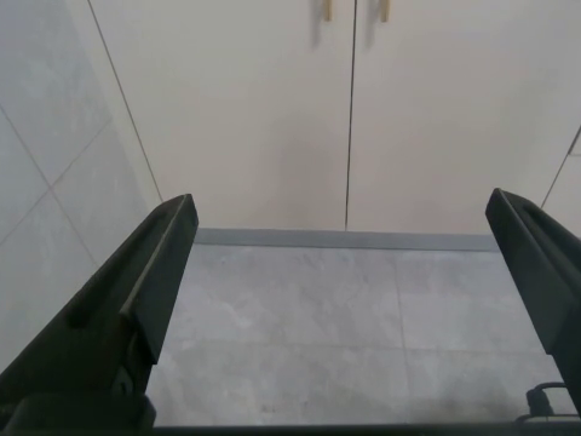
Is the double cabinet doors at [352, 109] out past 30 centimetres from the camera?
Yes.
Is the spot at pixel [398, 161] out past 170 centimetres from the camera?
No.
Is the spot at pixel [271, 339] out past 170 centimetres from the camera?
No.
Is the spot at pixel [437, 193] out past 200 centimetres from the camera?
No.
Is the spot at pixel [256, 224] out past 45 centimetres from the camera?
Yes.
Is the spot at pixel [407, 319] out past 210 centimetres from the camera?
No.
